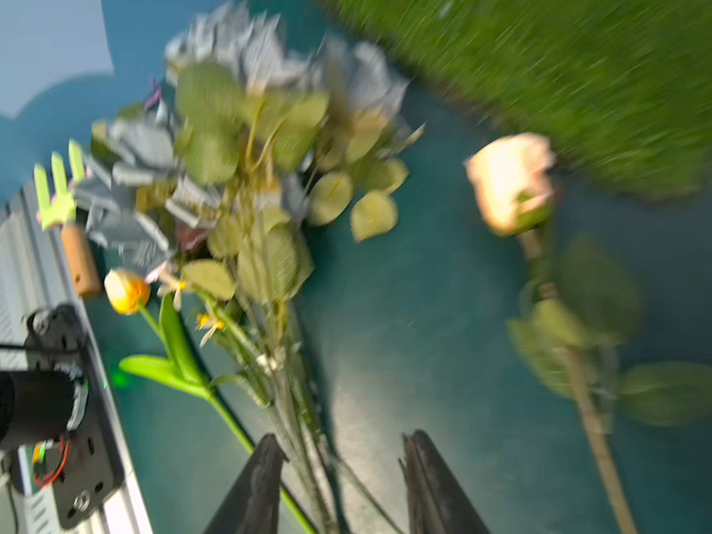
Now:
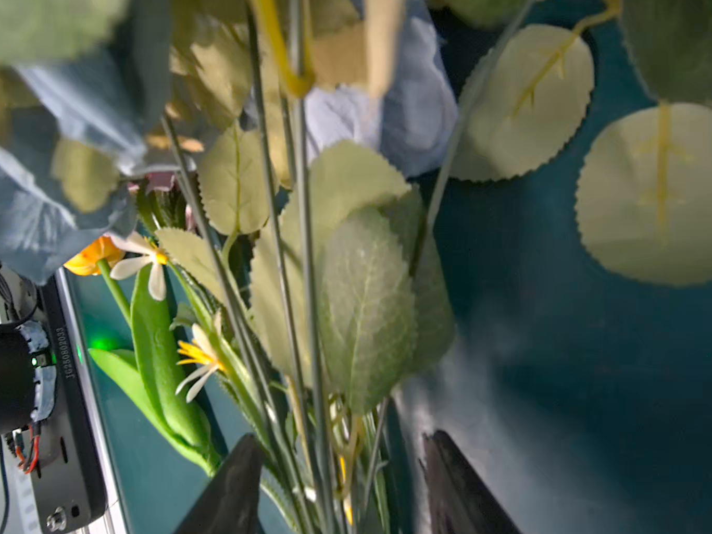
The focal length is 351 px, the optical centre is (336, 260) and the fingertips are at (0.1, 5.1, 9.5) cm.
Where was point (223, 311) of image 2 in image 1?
[219, 300]
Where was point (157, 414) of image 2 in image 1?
[176, 373]
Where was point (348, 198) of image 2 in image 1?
[272, 222]
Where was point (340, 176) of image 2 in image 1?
[268, 216]
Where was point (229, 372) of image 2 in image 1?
[225, 327]
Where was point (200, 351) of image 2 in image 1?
[208, 317]
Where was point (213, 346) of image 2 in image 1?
[215, 315]
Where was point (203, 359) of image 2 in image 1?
[209, 322]
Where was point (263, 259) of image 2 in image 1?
[244, 254]
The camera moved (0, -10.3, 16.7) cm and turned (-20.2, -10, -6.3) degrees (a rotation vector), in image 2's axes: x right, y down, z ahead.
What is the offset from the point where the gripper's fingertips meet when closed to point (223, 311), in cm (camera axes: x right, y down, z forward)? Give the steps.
Same point in image 1: (219, 300)
Lens distortion: small
With the camera's turn undone = (219, 300) rotated by (20.2, 10, 6.3) degrees = (285, 166)
Disparity in y = 166 - 311 = -145 px
Pixels from centre = 166 - 260 = -94 px
Depth = (focal length * move down - pixels from centre * move ahead) / disparity = (351 * (-10.3) - (-94) * 16.7) / (-145) = (-3615.3 - (-1569.8)) / (-145) = -2045.5 / (-145) = 14.1 cm
Right of the camera ~ -4.5 cm
Down from the camera ~ 1.9 cm
Offset = (right, down, depth) - fingertips = (-4.5, 1.9, 14.1) - (0.1, 5.1, 9.5) = (-4.6, -3.2, 4.6) cm
If I closed now, would that point be between the fingertips? no
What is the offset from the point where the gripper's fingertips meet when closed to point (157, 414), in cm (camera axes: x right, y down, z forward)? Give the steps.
Same point in image 1: (176, 373)
Lens distortion: small
With the camera's turn undone = (176, 373) rotated by (20.2, 10, 6.3) degrees = (246, 230)
Disparity in y = 230 - 414 = -184 px
Pixels from centre = 230 - 260 = -30 px
Depth = (focal length * move down - pixels from centre * move ahead) / disparity = (351 * (-10.3) - (-30) * 16.7) / (-184) = (-3615.3 - (-501)) / (-184) = -3114.3 / (-184) = 16.9 cm
Right of the camera ~ -8.6 cm
Down from the camera ~ 7.0 cm
Offset = (right, down, depth) - fingertips = (-8.6, 7.0, 16.9) - (0.1, 5.1, 9.5) = (-8.7, 1.9, 7.4) cm
If I closed now, would that point be between the fingertips? no
